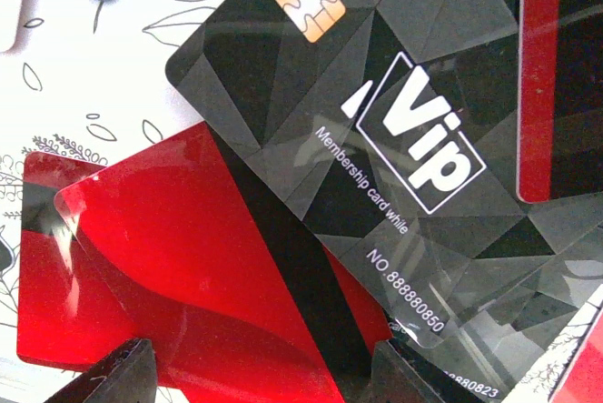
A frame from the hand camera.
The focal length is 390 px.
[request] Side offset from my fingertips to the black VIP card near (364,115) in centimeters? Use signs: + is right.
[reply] 1.9
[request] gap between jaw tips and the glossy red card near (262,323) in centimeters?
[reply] 1.0
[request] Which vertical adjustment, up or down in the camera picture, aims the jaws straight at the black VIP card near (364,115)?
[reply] up
